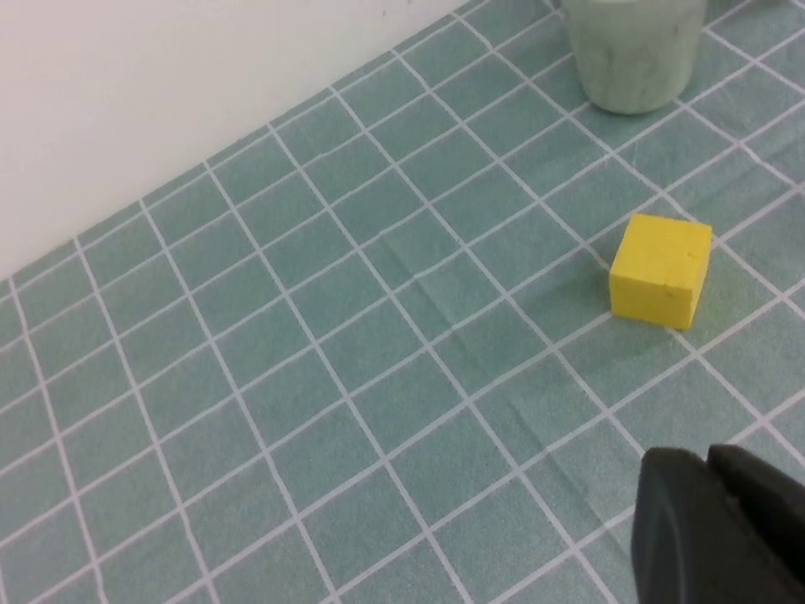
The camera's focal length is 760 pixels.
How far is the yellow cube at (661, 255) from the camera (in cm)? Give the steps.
Real span ~ 5.0 cm
Endpoints: (647, 322), (670, 218)
Apparent span = sqrt((670 - 647)**2 + (322 - 218)**2) = 107 px
Depth = focal length * real span / apparent span = 760 * 5.0 / 107 = 35.5 cm
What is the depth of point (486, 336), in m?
0.391
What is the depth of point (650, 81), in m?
0.421
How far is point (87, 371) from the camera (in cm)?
44.9
